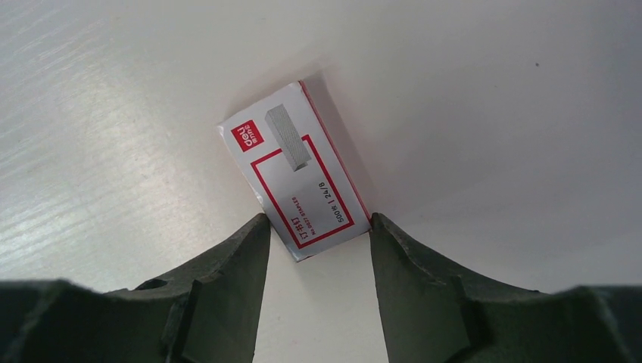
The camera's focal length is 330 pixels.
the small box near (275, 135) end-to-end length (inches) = 2.7
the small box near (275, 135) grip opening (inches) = 1.5
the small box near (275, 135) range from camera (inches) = 5.1
